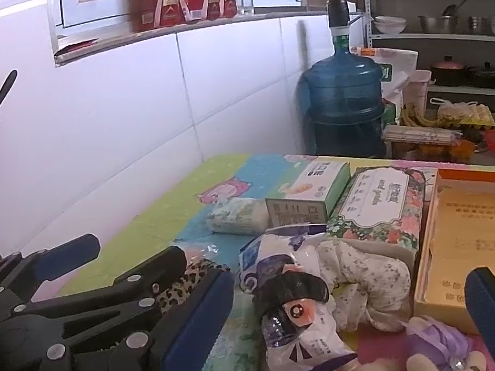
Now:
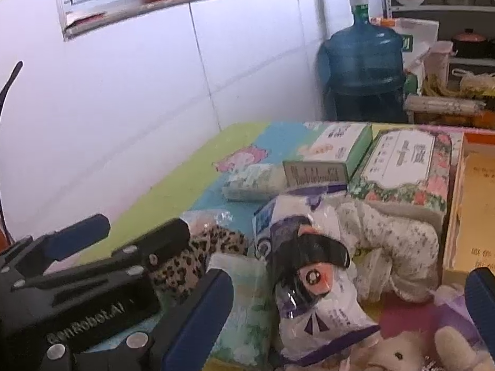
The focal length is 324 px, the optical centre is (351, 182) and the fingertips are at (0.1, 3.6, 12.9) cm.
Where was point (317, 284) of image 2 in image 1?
[300, 317]
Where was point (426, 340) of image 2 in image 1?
[399, 366]
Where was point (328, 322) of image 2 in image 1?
[310, 350]
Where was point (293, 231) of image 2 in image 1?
[278, 269]
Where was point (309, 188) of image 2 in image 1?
[291, 227]
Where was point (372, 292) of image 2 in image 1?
[350, 323]
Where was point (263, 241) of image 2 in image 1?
[250, 276]
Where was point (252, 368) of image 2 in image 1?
out of view
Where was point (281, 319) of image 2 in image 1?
[268, 348]
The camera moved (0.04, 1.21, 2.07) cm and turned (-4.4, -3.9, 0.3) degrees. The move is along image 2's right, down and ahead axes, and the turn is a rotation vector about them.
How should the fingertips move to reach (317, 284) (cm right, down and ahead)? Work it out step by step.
Match in image 1: (300, 317)
Lens distortion: too large to triangulate
Depth by eye ≈ 16.7 cm
Right of the camera ≈ -1.8 cm
Down from the camera ≈ 5.5 cm
Offset = (right, down, depth) − fingertips = (-1.8, 5.5, 16.7) − (0.1, 3.6, 12.9) = (-1.9, 1.9, 3.8) cm
Would closing now pinch that exact spot? no
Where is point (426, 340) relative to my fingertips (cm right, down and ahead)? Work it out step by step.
Match in image 1: (399, 366)
Lens distortion: too large to triangulate
Depth by eye ≈ 17.4 cm
Right of the camera ≈ 4.5 cm
Down from the camera ≈ 9.4 cm
Offset = (right, down, depth) − fingertips = (4.5, 9.4, 17.4) − (0.1, 3.6, 12.9) = (4.4, 5.8, 4.5) cm
Would closing now pinch that exact spot? no
